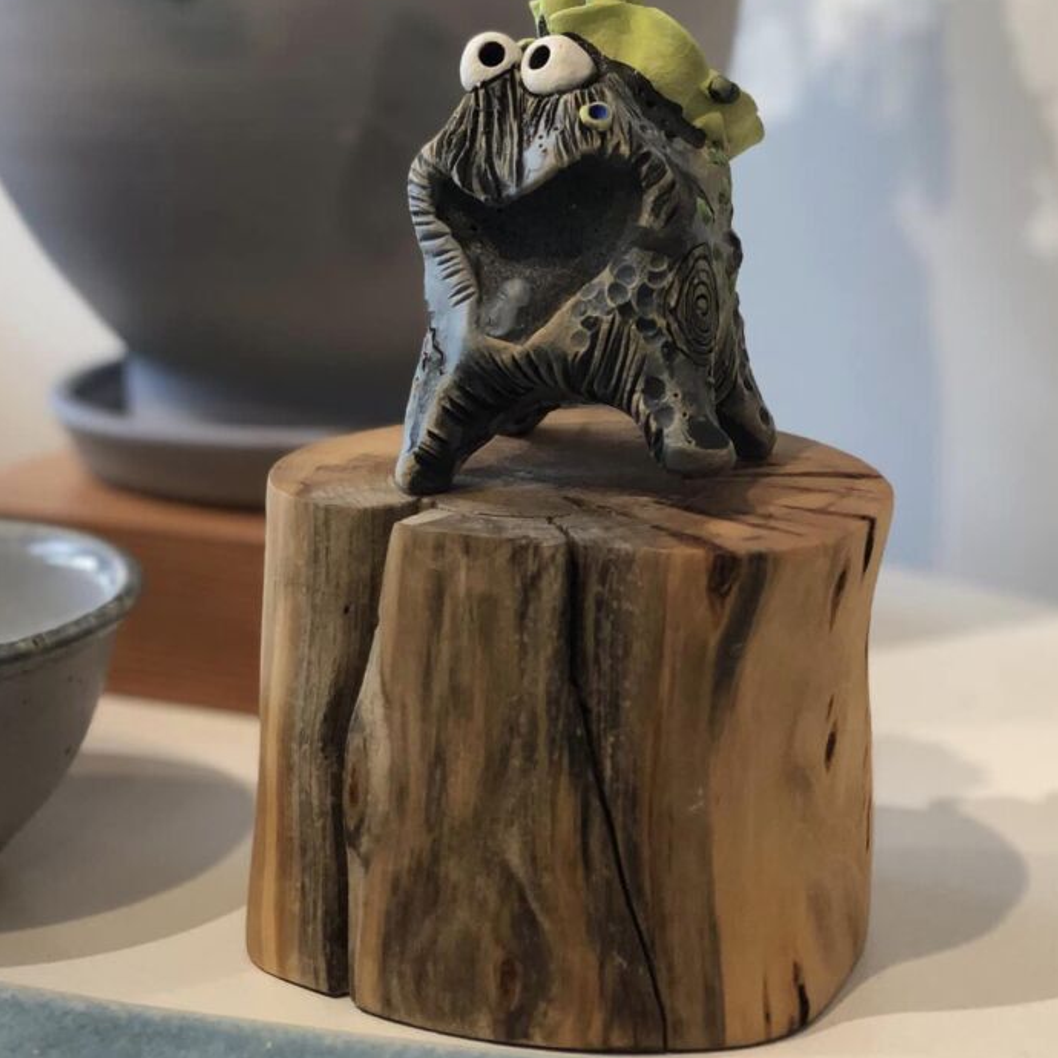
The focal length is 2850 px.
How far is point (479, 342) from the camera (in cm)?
64.6
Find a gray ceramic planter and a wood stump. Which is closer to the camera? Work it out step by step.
Gray ceramic planter: at (287, 31), depth: about 80.1 cm
Wood stump: at (568, 739), depth: about 61.8 cm
Compare the depths: 61.8 < 80.1
Closer: wood stump
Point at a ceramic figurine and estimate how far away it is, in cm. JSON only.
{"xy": [583, 230], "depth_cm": 65.3}
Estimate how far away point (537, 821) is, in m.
0.619
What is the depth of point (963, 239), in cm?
100.7
